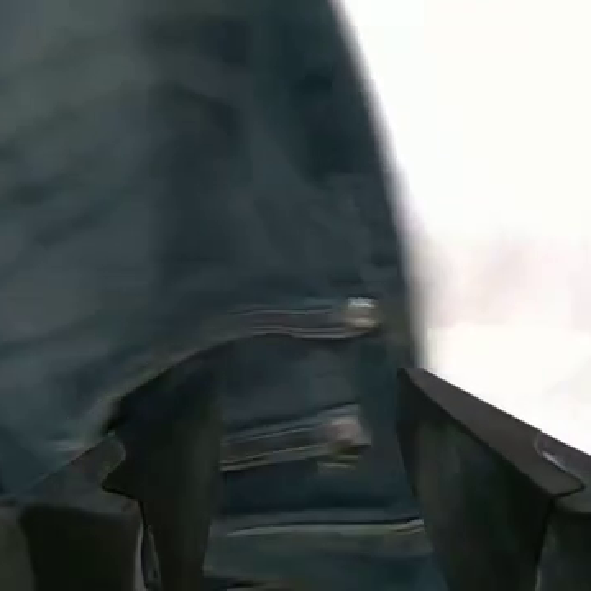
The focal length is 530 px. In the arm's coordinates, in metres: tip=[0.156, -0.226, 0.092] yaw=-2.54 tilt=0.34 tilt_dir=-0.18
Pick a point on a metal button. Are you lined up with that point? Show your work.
Metal button: at (360, 312)
Where the gripper would land: (345, 325)
Error right in the picture ≈ 0.005 m
Error up in the picture ≈ 0.005 m
Picture right, in the arm's axes = (cos(yaw), sin(yaw)) = (cos(-2.54), sin(-2.54)) = (-0.824, -0.566)
Picture up, in the arm's axes = (-sin(yaw), cos(yaw)) = (0.566, -0.824)
Move = error right × picture right + error up × picture up = 0.005 × (-0.824, -0.566) + 0.005 × (0.566, -0.824) = (-0.001, -0.007) m
New position = tip + move = (0.156, -0.226) + (-0.001, -0.007) = (0.155, -0.233) m
Length of the move = √((-0.001)² + (-0.007)²) = 0.007 m
Lined up (within 0.02 m)? 0.007 < 0.02, so yes
